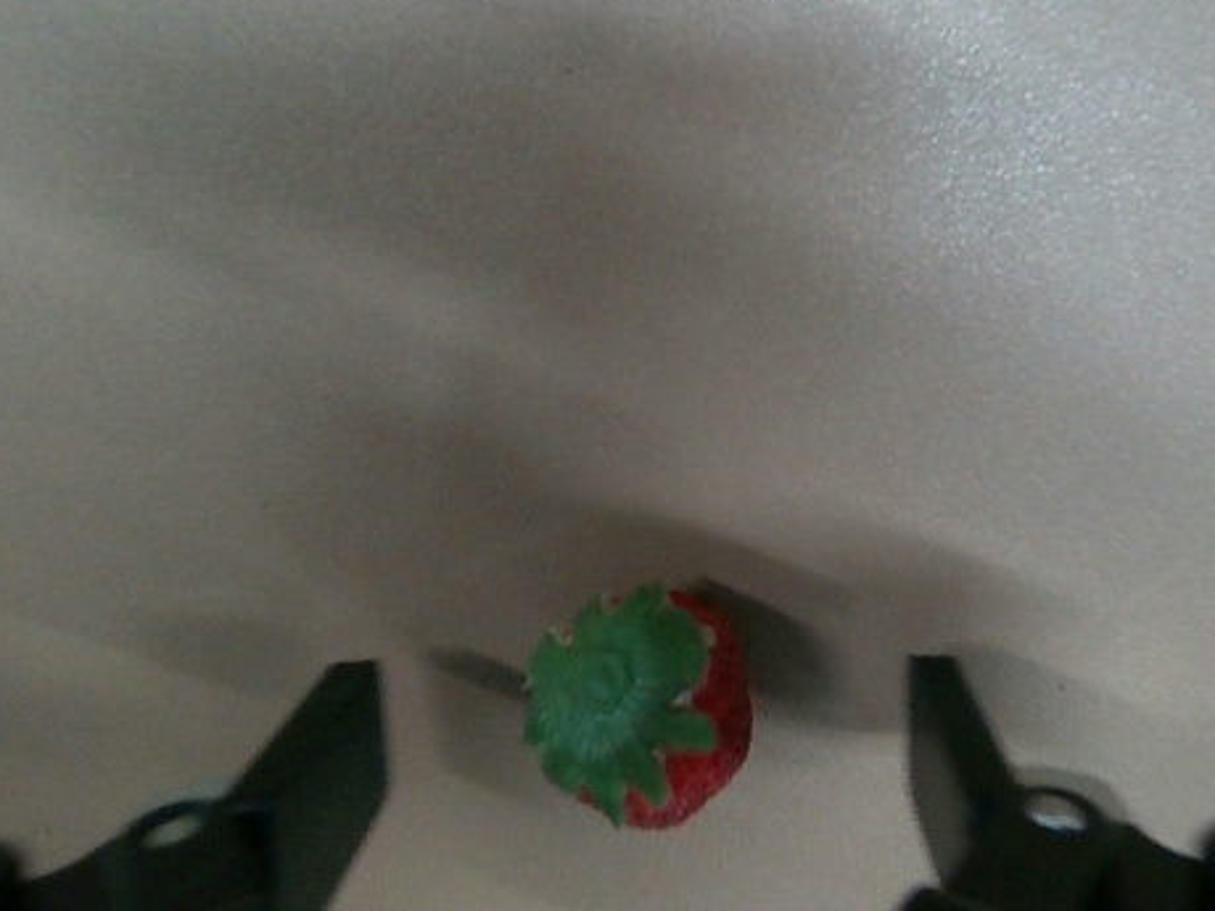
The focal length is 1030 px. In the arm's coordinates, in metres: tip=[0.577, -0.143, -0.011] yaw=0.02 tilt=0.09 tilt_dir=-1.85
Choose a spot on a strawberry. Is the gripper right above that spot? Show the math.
Strawberry: pixel (645, 708)
Spot straight below the gripper: (647, 695)
Gap right in the picture ≈ 0.002 m
Gap up in the picture ≈ 0.015 m
Picture right, in the arm's axes = (cos(yaw), sin(yaw)) = (cos(0.02), sin(0.02)) = (1.000, 0.020)
Picture up, in the arm's axes = (-sin(yaw), cos(yaw)) = (-0.020, 1.000)
Move = gap right × picture right + gap up × picture up = 0.002 × (1.000, 0.020) + 0.015 × (-0.020, 1.000) = (0.002, 0.015) m
Target = tip + move = (0.577, -0.143) + (0.002, 0.015) = (0.579, -0.128) m
Length of the move = √(0.002² + 0.015²) = 0.015 m
Lined up (within 0.02 m)? 0.015 < 0.02, so yes
